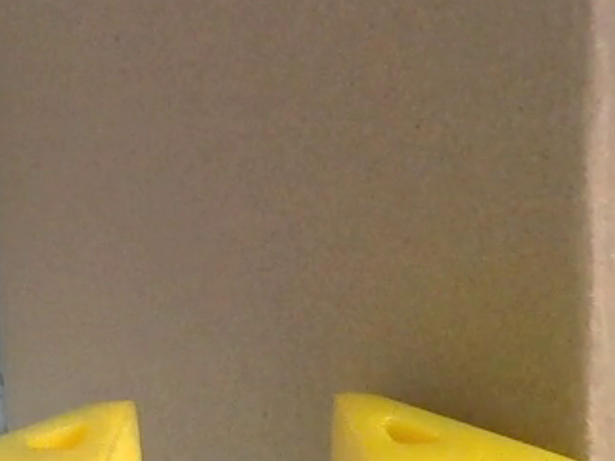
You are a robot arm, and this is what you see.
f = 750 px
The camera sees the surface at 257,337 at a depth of 4.8 inches.
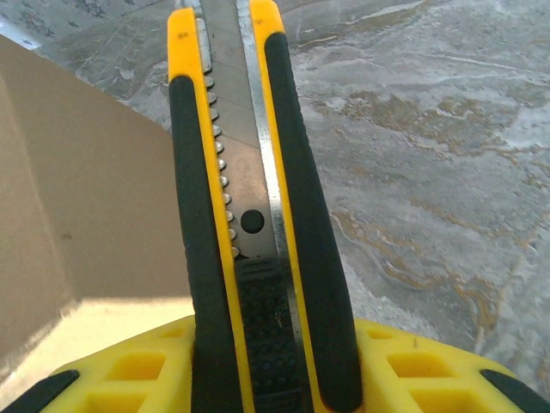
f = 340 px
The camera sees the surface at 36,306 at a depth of 4.7 inches.
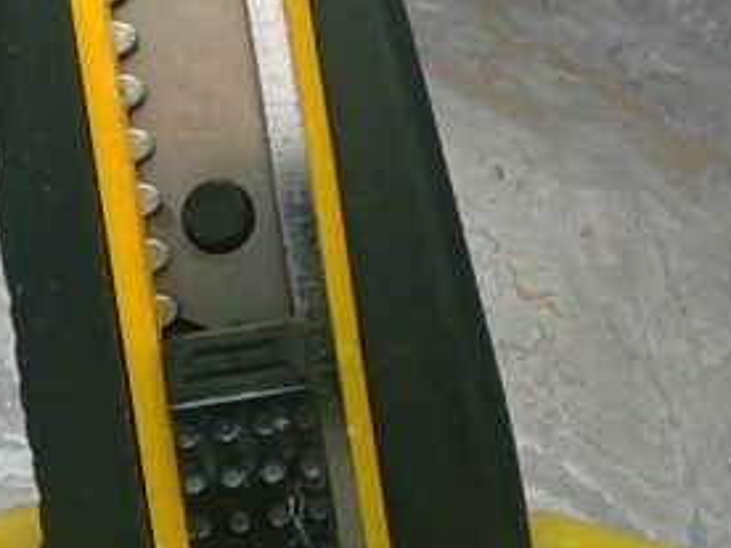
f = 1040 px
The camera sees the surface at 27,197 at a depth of 2.9 inches.
